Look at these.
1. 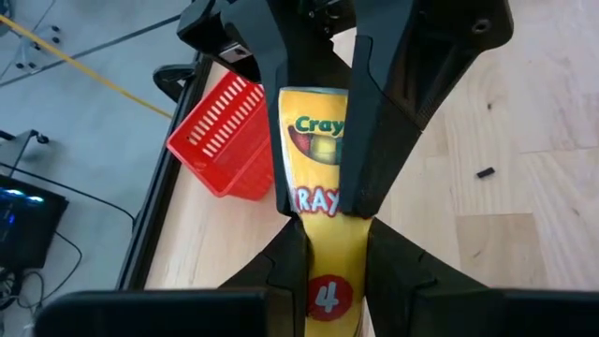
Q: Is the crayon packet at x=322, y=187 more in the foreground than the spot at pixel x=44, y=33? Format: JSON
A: {"estimate": true}
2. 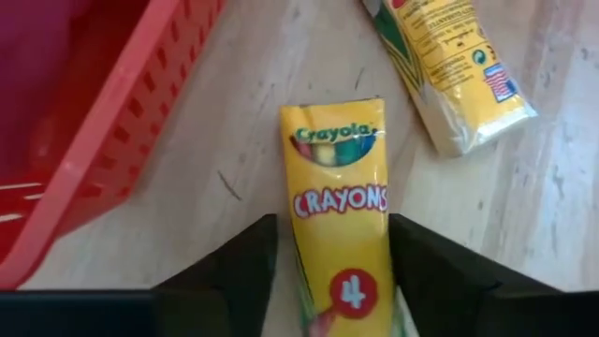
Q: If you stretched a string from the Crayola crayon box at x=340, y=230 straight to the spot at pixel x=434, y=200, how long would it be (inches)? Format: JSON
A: {"estimate_in": 1.5}
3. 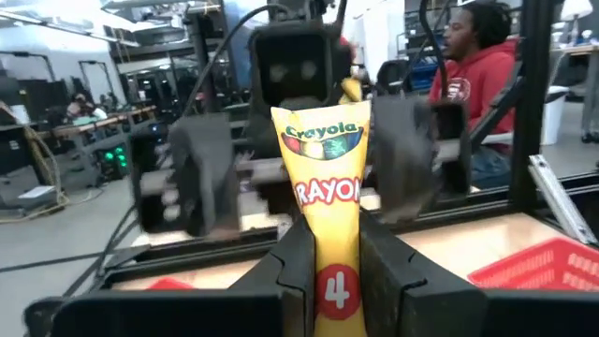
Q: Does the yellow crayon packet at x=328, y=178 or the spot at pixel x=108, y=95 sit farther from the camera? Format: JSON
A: {"estimate": "spot at pixel x=108, y=95"}
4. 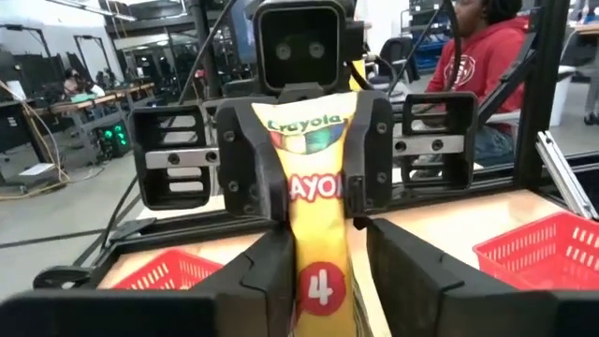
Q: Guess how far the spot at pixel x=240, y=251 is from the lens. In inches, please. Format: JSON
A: {"estimate_in": 18.7}
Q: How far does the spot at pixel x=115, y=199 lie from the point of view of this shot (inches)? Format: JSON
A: {"estimate_in": 111.0}
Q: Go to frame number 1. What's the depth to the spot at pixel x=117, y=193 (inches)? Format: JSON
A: {"estimate_in": 73.5}
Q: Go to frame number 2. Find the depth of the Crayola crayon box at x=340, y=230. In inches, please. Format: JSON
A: {"estimate_in": 3.4}
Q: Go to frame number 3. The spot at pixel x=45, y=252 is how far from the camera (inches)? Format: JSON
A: {"estimate_in": 95.3}
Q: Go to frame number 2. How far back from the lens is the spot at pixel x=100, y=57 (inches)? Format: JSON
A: {"estimate_in": 3.5}
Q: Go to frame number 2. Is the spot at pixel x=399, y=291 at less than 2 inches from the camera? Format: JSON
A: {"estimate": false}
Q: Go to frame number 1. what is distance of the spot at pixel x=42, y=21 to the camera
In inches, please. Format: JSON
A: {"estimate_in": 156.3}
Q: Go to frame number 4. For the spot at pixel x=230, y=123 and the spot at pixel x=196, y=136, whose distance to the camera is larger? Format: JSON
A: {"estimate": "spot at pixel x=196, y=136"}
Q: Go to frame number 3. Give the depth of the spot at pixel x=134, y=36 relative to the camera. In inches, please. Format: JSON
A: {"estimate_in": 165.9}
